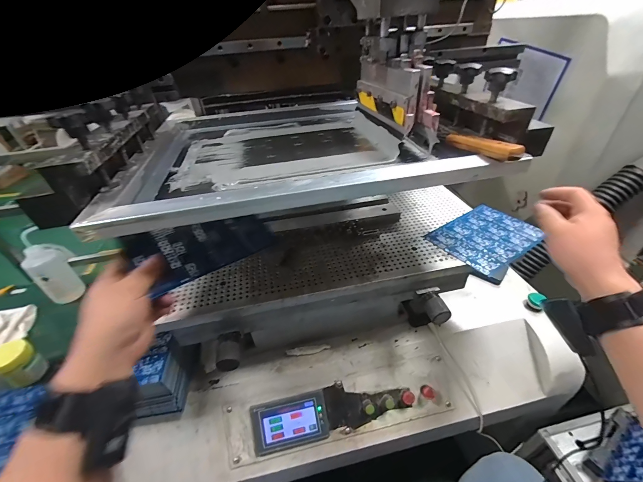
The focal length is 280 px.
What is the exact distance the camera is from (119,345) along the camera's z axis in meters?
0.296

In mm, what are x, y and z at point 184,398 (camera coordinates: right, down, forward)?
(-247, 285, 505)

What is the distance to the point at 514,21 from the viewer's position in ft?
2.944

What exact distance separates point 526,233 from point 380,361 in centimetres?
37.2

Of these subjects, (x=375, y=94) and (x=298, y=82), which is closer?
(x=375, y=94)

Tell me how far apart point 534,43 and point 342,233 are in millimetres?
921

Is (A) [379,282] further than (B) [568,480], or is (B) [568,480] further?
(B) [568,480]

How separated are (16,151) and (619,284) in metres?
1.739

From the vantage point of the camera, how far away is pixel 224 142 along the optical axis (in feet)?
1.689

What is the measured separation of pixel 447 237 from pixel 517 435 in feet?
1.779

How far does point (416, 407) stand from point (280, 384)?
0.900 ft

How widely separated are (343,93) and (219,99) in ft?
0.928

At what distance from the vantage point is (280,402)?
0.528 metres

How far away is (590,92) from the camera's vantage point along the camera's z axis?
703mm

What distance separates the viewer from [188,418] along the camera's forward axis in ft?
1.702

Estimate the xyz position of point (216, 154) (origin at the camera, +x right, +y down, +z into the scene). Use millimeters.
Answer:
(-177, -145, 470)

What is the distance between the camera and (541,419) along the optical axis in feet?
2.041

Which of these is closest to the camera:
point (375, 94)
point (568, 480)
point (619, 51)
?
point (375, 94)

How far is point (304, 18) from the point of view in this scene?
59.0 centimetres

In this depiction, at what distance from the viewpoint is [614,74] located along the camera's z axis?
26.01 inches

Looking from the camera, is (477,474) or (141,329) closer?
(141,329)

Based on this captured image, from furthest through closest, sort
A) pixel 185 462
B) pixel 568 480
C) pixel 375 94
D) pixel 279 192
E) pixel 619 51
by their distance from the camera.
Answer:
1. pixel 619 51
2. pixel 568 480
3. pixel 185 462
4. pixel 375 94
5. pixel 279 192

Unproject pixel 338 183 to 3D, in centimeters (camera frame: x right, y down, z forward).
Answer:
(1.9, -6.5, 31.7)
